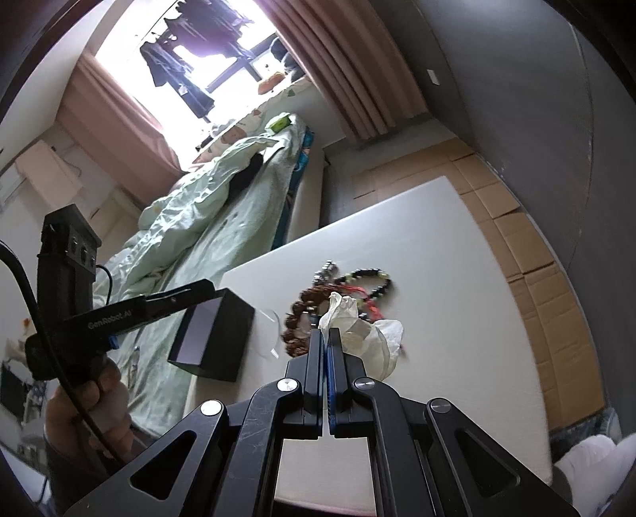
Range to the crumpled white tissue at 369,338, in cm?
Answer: about 13.4cm
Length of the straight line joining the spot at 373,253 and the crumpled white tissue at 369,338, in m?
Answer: about 0.165m
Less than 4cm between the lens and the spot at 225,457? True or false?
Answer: false
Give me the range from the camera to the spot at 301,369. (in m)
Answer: about 0.092m
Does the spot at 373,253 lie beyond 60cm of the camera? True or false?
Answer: false
